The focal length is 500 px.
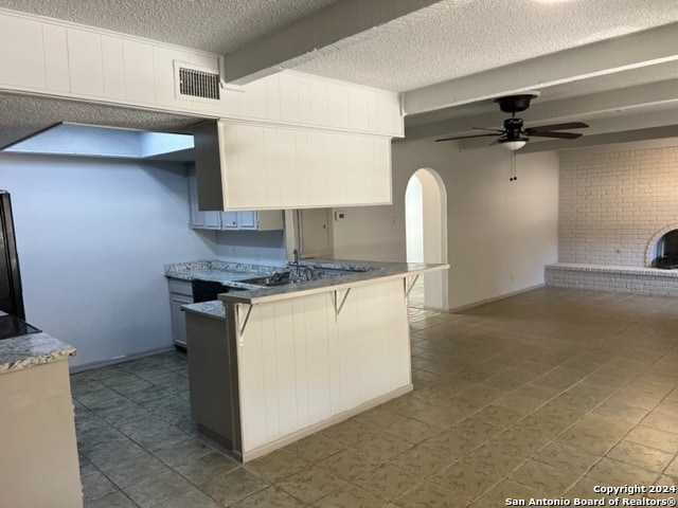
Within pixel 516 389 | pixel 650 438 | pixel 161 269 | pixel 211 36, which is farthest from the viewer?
pixel 161 269

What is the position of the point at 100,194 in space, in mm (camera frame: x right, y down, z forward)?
(-2377, -596, 4938)

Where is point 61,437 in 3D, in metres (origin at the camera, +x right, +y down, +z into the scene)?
(-1.21, 0.80, 2.16)

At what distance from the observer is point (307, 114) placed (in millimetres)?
3369

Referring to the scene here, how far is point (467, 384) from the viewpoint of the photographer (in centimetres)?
417

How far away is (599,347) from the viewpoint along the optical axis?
5125mm

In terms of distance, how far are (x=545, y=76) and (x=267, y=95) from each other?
5.80 feet

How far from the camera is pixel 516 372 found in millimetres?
4465

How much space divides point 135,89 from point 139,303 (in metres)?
3.22

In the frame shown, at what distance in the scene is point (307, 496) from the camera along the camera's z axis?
8.55 feet

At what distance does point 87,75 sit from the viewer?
2.41m

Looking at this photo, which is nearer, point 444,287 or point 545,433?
point 545,433

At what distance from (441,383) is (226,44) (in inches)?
122

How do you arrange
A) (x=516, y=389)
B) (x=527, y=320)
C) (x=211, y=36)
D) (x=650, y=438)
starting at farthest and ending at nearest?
(x=527, y=320)
(x=516, y=389)
(x=650, y=438)
(x=211, y=36)

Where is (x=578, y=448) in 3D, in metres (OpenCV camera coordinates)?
(1.46, 1.18, 3.02)

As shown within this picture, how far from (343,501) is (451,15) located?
8.09 feet

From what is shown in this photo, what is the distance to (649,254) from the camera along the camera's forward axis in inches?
323

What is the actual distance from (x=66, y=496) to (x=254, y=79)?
229 cm

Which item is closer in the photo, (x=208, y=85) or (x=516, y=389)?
(x=208, y=85)

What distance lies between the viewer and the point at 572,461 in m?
2.86

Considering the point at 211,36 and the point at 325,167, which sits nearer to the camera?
the point at 211,36

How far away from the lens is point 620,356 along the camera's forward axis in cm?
482

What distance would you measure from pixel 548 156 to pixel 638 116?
10.4 ft
